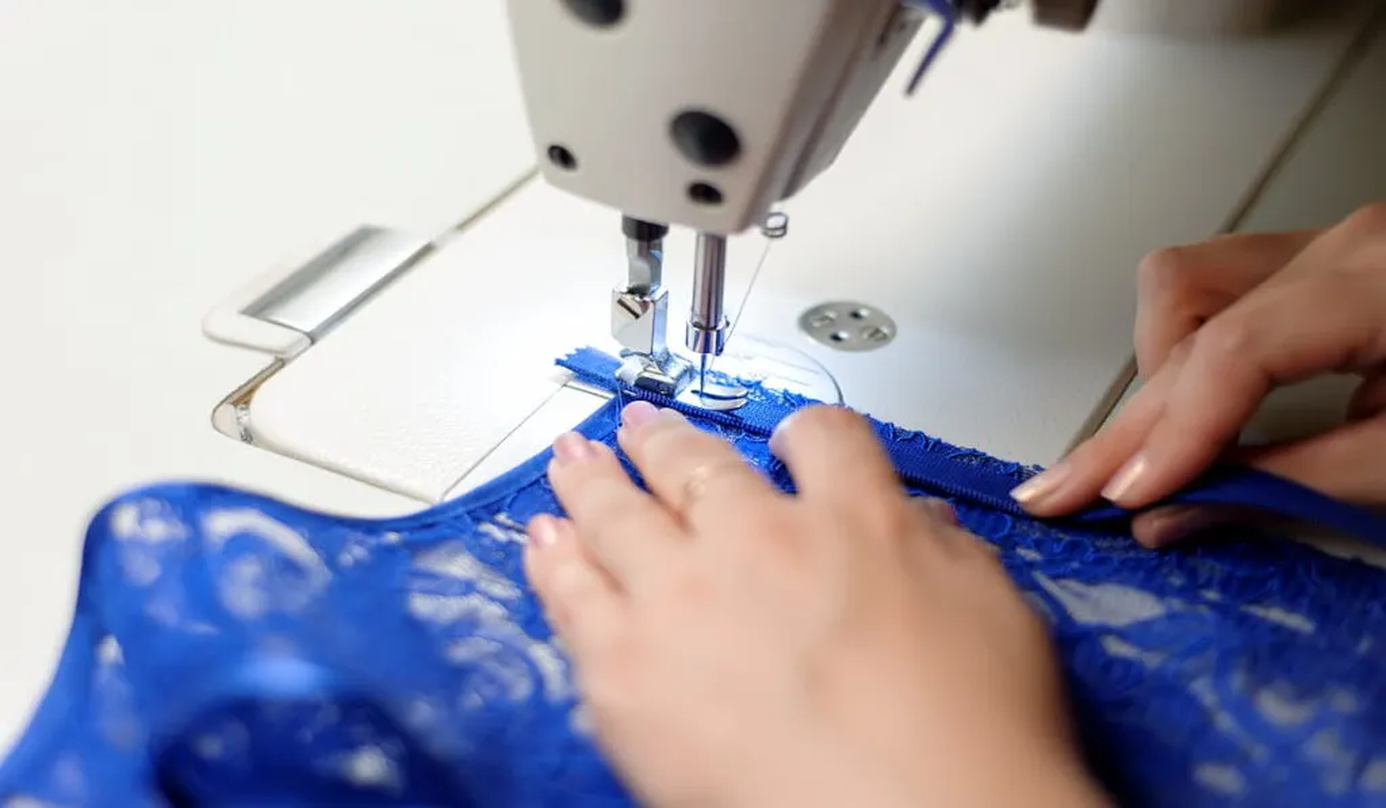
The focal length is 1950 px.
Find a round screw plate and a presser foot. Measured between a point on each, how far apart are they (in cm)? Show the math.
Round screw plate: pixel (849, 326), depth ≈ 45.4 cm
Presser foot: pixel (678, 382), depth ≈ 42.5 cm
Offset across the image ≈ 4.2 cm
Depth offset = 45.4 − 42.5 = 2.9 cm
Total distance = √(offset across the image² + depth offset²) = √(4.2² + 2.9²) = 5.1 cm
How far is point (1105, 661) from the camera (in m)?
0.358
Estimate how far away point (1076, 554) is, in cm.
38.3
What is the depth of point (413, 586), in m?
0.363
